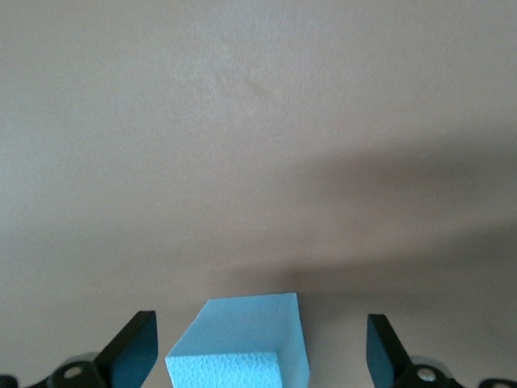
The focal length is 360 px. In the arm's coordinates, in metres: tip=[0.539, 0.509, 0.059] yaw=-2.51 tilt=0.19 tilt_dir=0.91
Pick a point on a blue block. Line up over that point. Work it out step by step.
Blue block: at (237, 360)
Where the gripper would land: (287, 271)
Offset right in the image: about -0.011 m
Offset up in the image: about -0.015 m
Image right, in the arm's axes = (cos(yaw), sin(yaw)) = (cos(-2.51), sin(-2.51)) = (-0.807, -0.590)
Image up, in the arm's axes = (-sin(yaw), cos(yaw)) = (0.590, -0.807)
Move = offset right * image right + offset up * image up = -0.011 * (-0.807, -0.590) + (-0.015) * (0.590, -0.807) = (0.000, 0.019) m
Target = tip + move = (0.539, 0.509) + (0.000, 0.019) = (0.539, 0.528) m
Length of the move = sqrt(0.000^2 + 0.019^2) = 0.019 m
Lined up to begin with (within 0.02 m)? 0.019 < 0.02, so yes
